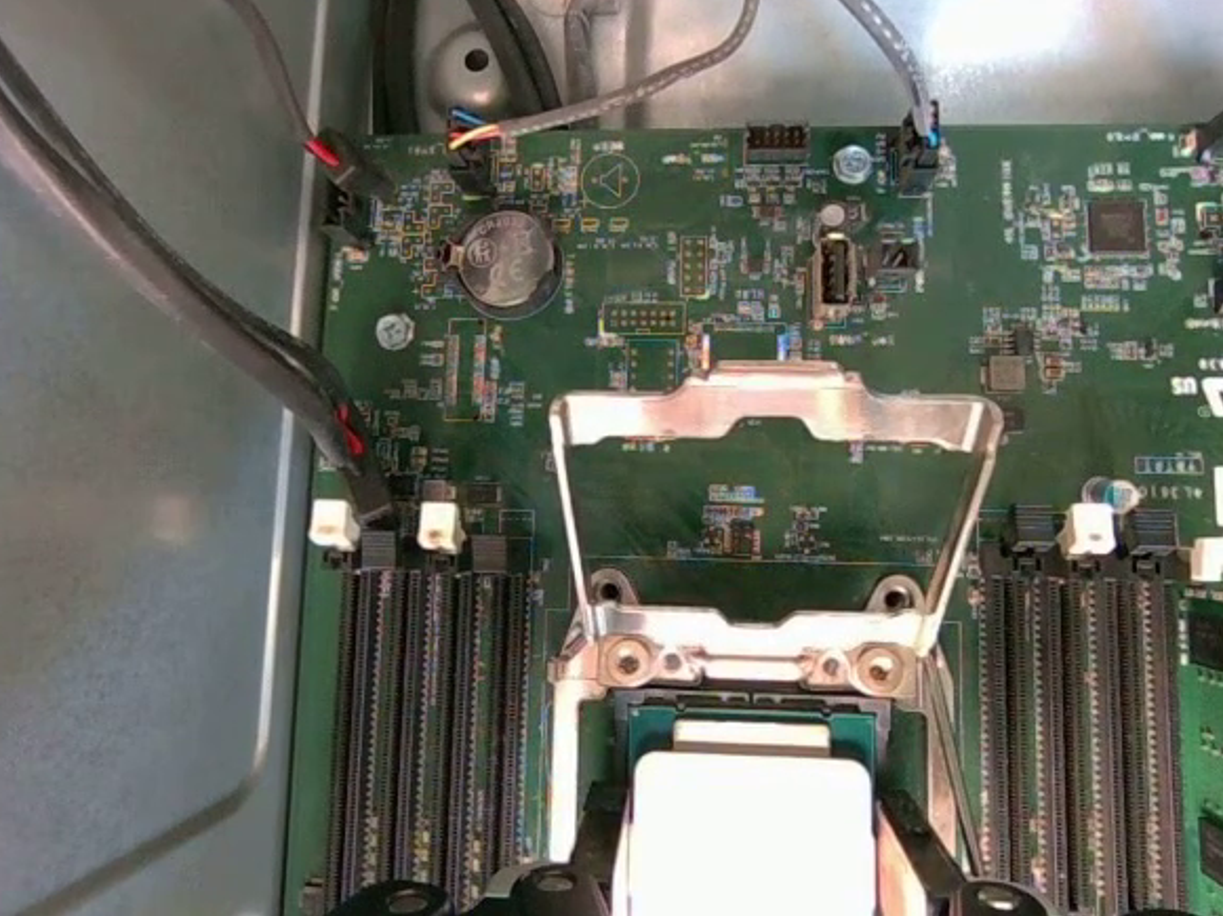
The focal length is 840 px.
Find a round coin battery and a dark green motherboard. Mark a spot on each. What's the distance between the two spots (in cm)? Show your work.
Round coin battery: pixel (512, 264), depth ≈ 16.9 cm
Dark green motherboard: pixel (1064, 335), depth ≈ 16.4 cm
Offset across the image ≈ 11.0 cm
Depth offset = 16.9 - 16.4 = 0.5 cm
Straight-line distance = sqrt(offset across the image^2 + depth offset^2) = sqrt(11.0^2 + 0.5^2) = 11.0 cm
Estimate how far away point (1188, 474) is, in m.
0.16
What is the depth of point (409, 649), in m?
0.16
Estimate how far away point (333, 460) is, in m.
0.14
